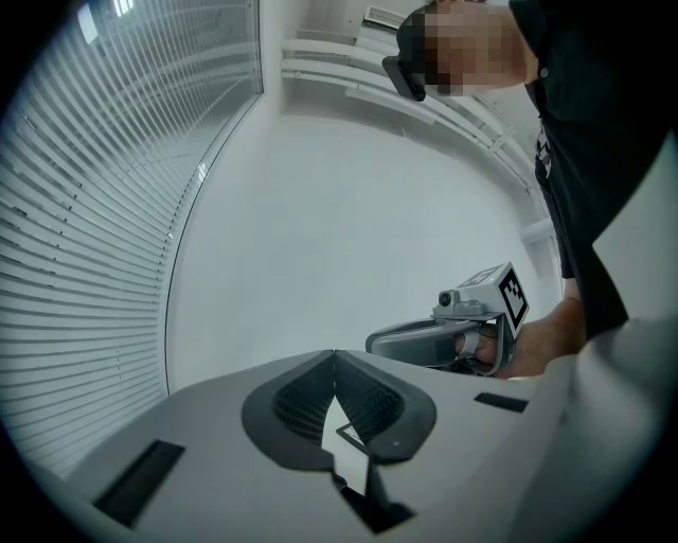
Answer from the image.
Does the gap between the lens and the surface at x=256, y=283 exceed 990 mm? No
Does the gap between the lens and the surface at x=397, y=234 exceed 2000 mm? No
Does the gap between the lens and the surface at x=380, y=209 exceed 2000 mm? No
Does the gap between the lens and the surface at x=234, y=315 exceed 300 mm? Yes
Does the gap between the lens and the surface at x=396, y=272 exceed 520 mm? Yes
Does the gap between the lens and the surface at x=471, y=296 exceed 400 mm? No
